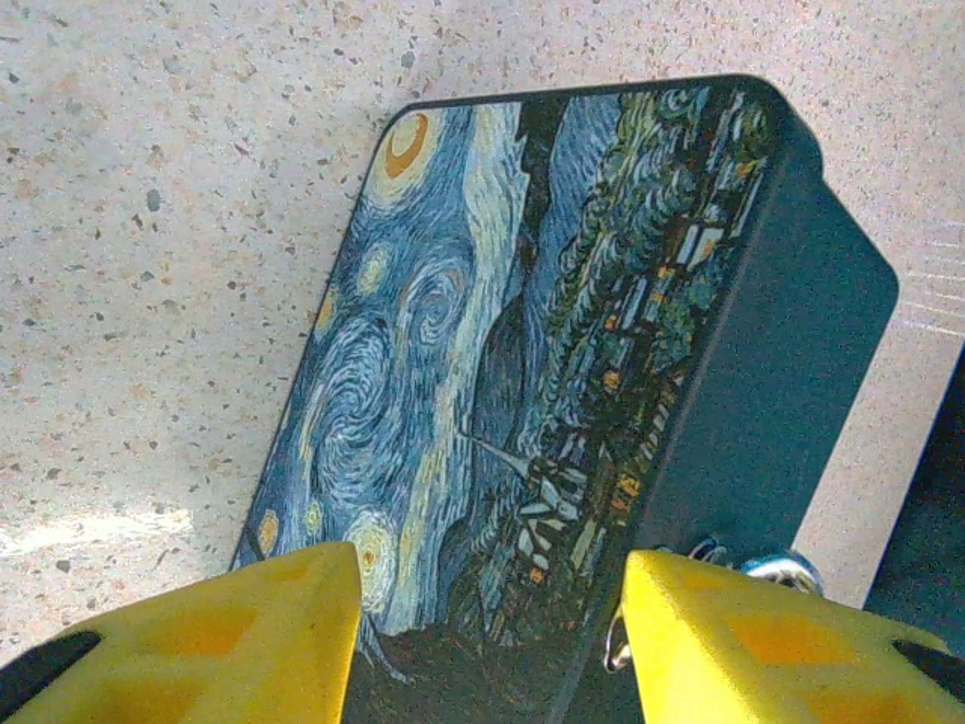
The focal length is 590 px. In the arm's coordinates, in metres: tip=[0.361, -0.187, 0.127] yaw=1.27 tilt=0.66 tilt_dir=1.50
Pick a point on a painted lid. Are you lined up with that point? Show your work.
Painted lid: pixel (451, 346)
Spot straight below the gripper: (267, 374)
Gap right in the image ~ 0.024 m
Gap up in the image ~ 0.022 m
Image right, in the arm's axes = (cos(yaw), sin(yaw)) = (cos(1.27), sin(1.27)) = (0.296, 0.955)
Image up, in the arm's axes = (-sin(yaw), cos(yaw)) = (-0.955, 0.296)
Move = gap right * image right + gap up * image up = 0.024 * (0.296, 0.955) + 0.022 * (-0.955, 0.296) = (-0.014, 0.029) m
New position = tip + move = (0.361, -0.187) + (-0.014, 0.029) = (0.347, -0.158) m
Length of the move = sqrt((-0.014)**2 + 0.029**2) = 0.032 m
Lined up (within 0.02 m)? 0.032 >= 0.02, so no
